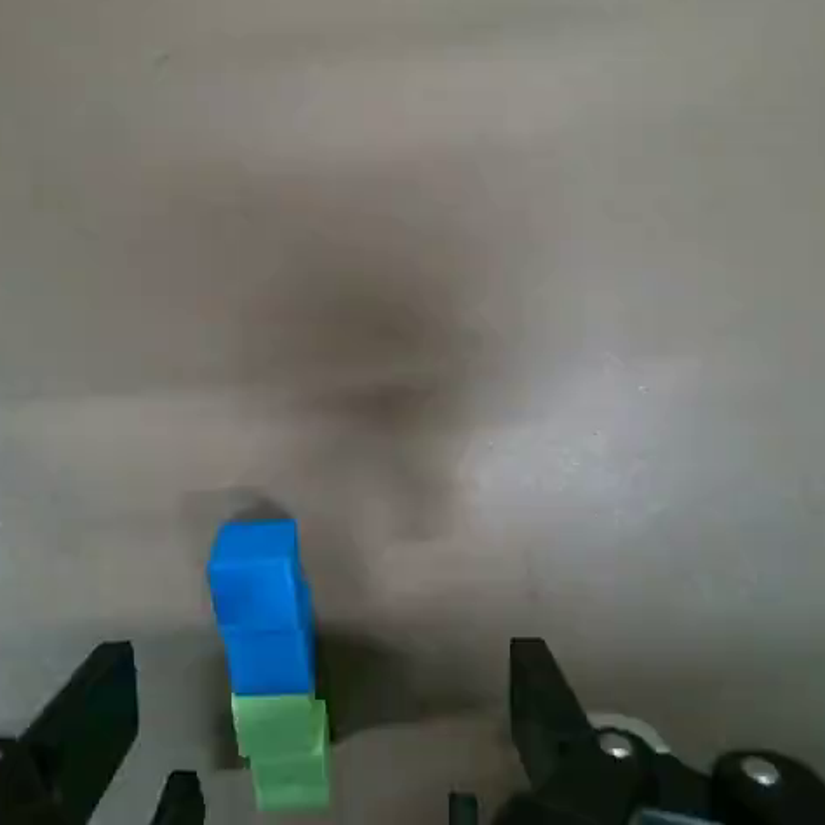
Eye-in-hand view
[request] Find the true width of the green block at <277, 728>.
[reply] 2.3 cm
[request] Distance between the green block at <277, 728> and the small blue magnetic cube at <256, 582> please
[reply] 4.3 cm
